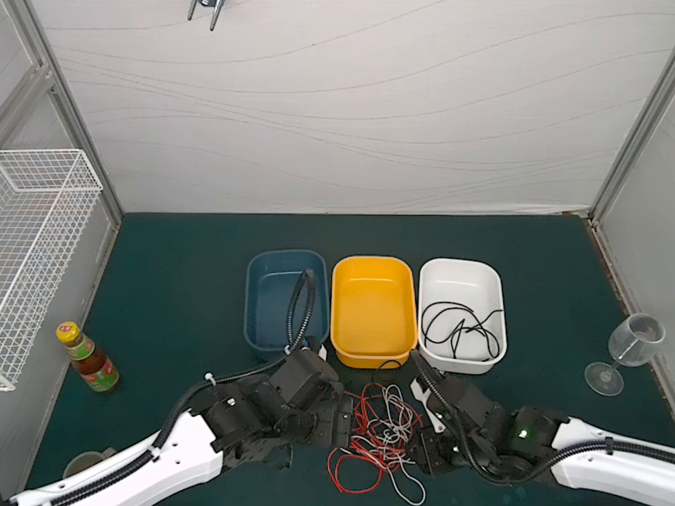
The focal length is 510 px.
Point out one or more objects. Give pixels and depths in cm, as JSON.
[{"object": "black cable", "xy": [480, 328], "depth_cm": 103.3}, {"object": "yellow plastic bin", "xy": [373, 312], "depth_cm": 103.4}, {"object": "sauce bottle yellow cap", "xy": [99, 373], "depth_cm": 88.5}, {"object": "white plastic bin", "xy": [462, 329], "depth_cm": 100.9}]
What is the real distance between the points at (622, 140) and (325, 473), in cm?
93.7
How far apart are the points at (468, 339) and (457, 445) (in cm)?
38.0
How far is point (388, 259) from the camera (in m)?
1.073
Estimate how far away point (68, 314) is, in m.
1.056
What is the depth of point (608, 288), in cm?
110.9
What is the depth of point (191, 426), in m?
0.522
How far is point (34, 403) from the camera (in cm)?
92.7
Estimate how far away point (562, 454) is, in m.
0.540
